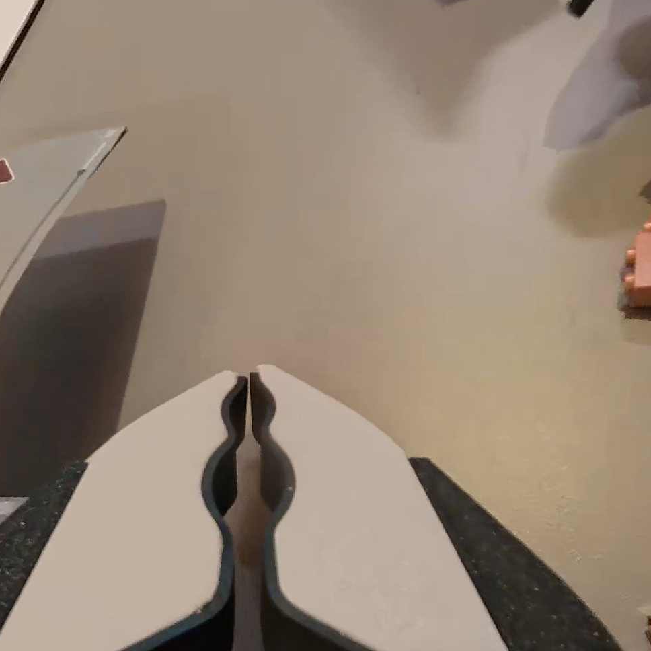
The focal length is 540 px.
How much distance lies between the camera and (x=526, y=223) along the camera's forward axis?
166 mm

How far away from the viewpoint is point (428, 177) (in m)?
0.183

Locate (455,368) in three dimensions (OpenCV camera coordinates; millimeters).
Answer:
(34, 13, 151)

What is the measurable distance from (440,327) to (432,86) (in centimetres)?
8.9

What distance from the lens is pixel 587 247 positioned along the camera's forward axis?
15.8cm

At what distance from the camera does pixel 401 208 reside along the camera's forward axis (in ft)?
0.592

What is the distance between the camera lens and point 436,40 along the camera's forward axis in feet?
0.689

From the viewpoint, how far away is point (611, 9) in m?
0.194

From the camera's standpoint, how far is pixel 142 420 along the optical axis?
101 millimetres

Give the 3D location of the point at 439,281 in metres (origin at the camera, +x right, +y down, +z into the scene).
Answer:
(0.031, -0.011, 0.165)

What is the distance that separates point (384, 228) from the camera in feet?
0.586

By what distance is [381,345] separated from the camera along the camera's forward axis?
160mm

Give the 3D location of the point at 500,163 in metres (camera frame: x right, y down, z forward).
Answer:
(0.050, -0.045, 0.179)
